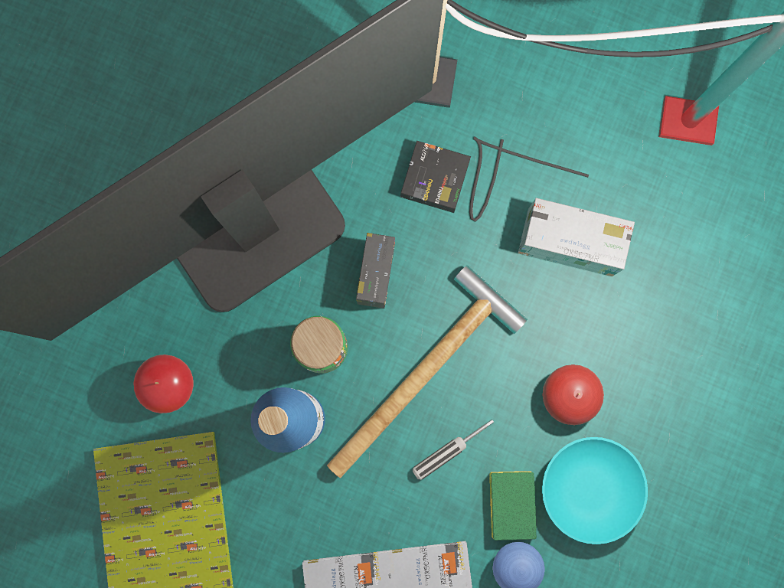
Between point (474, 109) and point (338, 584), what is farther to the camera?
point (474, 109)

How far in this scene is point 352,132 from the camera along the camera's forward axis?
4.325ft

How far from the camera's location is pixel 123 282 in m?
1.295

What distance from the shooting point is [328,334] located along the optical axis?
132.0 centimetres

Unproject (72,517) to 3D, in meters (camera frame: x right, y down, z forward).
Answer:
(-0.425, 0.297, 1.400)

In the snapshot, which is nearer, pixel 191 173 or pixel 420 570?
pixel 191 173

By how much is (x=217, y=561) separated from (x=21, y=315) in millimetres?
435

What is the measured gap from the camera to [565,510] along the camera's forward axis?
1.394 meters

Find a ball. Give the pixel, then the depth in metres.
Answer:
(518, 566), 1.330 metres

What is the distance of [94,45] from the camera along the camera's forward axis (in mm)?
1473

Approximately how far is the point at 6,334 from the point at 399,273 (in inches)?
21.23

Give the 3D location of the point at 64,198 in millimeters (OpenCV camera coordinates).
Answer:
(-451, -131, 1449)

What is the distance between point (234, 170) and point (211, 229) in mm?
182

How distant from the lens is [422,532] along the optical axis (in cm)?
139.9

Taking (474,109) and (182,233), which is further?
(474,109)

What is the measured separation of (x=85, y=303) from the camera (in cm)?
127.6

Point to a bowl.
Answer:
(595, 490)

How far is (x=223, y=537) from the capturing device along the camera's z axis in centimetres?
138.6

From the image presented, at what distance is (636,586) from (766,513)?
200mm
